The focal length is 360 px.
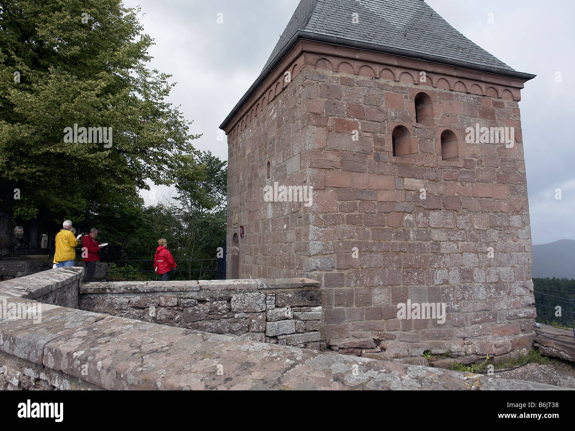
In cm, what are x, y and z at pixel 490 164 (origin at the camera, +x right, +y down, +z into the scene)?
(408, -102, 719)

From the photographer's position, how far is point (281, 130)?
6871 mm

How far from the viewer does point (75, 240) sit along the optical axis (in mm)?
6214

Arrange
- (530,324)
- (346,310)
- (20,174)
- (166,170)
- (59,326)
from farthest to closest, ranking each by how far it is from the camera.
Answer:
(166,170)
(20,174)
(530,324)
(346,310)
(59,326)

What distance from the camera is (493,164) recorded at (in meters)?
7.21

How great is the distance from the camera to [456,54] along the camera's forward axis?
7286mm

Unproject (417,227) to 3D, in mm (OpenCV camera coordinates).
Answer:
(2332, 213, 6421)

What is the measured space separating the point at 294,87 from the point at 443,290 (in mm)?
4500

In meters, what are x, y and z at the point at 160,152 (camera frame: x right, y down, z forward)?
(-4.38, -2.17, 12.38)

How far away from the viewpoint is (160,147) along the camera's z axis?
1238cm

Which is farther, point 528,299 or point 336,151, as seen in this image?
point 528,299

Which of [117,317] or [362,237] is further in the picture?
[362,237]

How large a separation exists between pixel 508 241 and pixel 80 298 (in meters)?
7.53

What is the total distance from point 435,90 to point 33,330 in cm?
715

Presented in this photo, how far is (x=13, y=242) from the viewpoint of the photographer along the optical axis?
12.8m

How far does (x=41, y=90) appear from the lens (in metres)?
9.65

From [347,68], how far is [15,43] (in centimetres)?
1052

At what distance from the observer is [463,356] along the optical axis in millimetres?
6428

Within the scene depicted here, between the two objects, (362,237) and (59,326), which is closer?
(59,326)

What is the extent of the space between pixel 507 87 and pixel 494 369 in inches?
222

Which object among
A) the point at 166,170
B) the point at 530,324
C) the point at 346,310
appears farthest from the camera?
the point at 166,170

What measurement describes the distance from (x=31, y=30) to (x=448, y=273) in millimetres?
13826

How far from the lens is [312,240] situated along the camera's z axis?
18.7 feet
